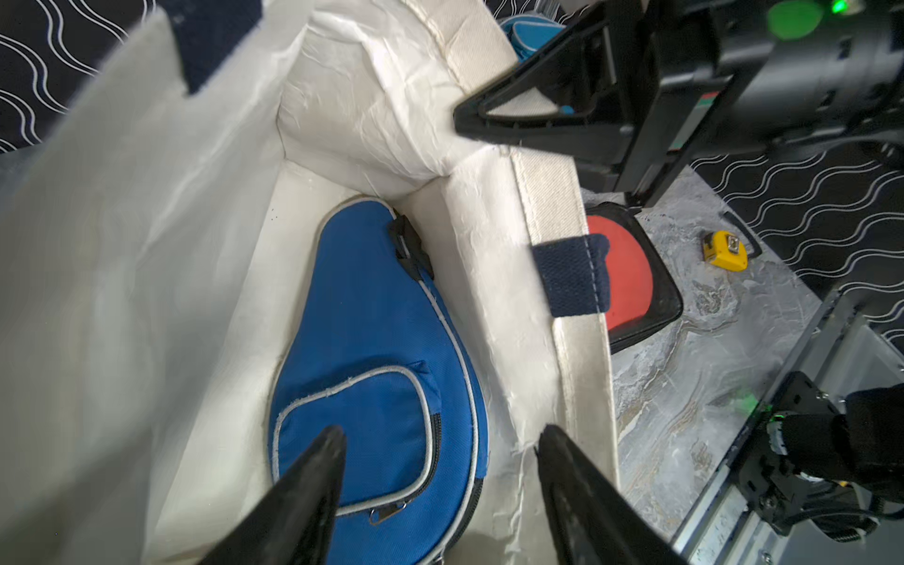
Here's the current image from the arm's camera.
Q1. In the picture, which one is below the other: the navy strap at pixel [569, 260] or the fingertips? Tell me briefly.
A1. In the picture, the fingertips are below the navy strap at pixel [569, 260].

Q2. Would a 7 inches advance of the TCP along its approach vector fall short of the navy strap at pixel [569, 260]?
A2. no

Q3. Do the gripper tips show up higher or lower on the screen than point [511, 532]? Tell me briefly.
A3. The gripper tips are higher in the frame.

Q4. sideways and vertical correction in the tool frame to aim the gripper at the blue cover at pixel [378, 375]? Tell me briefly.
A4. Move the gripper 2.0 inches left and 3.3 inches down.

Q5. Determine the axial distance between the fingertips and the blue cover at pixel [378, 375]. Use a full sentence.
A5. The forward offset of the blue cover at pixel [378, 375] from the gripper's fingertips along the gripper's pointing direction is 4.6 inches.

